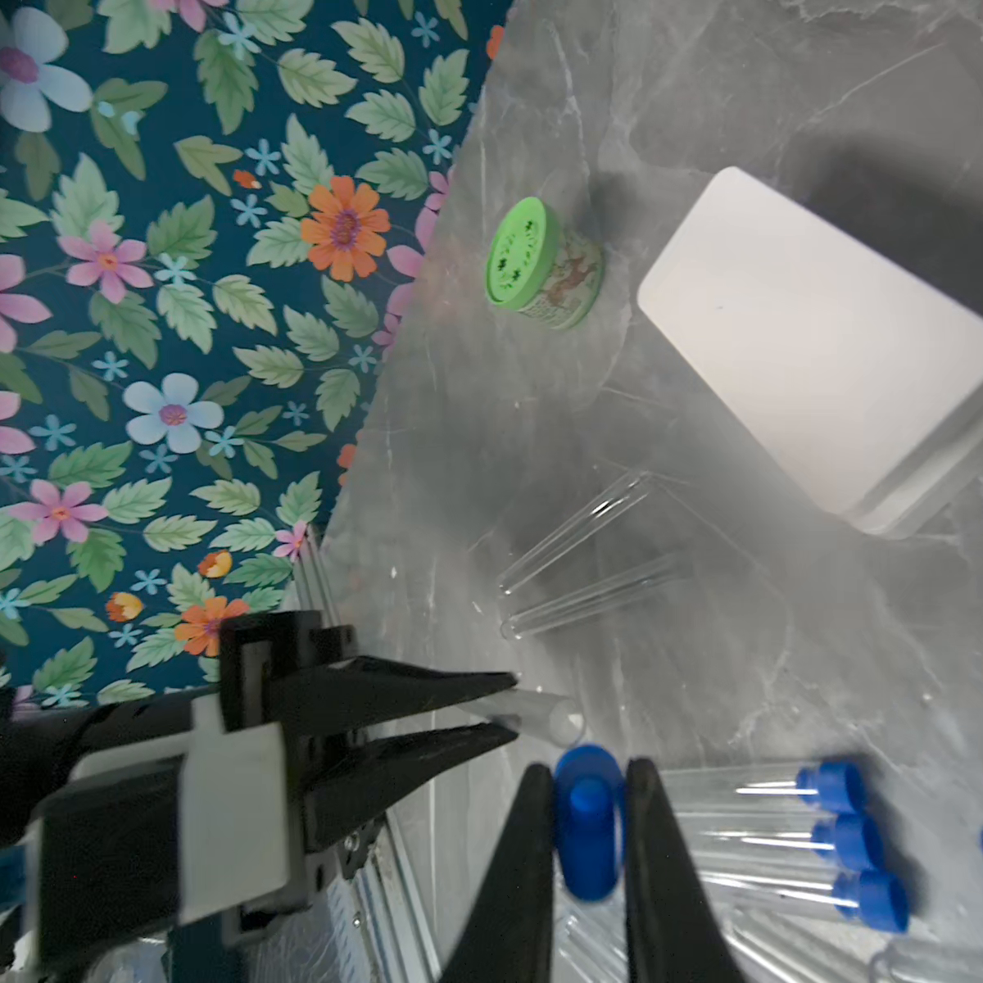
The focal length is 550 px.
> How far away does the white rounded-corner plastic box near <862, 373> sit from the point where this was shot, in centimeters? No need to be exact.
about 17 centimeters
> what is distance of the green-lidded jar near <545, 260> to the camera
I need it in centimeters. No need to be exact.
about 34 centimeters
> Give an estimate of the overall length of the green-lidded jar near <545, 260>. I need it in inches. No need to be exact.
about 3 inches
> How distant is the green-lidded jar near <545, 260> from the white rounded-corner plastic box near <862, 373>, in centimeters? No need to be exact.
about 22 centimeters
